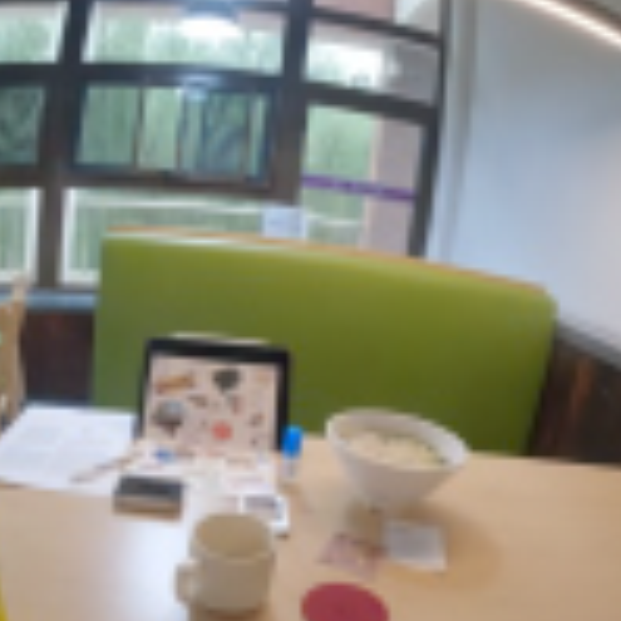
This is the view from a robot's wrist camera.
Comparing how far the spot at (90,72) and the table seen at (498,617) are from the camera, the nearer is the table seen at (498,617).
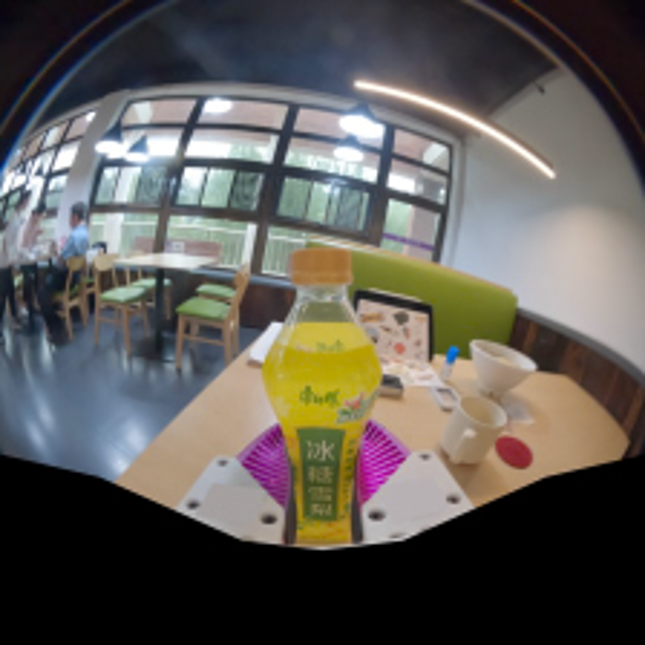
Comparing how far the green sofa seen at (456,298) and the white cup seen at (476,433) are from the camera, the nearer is the white cup.
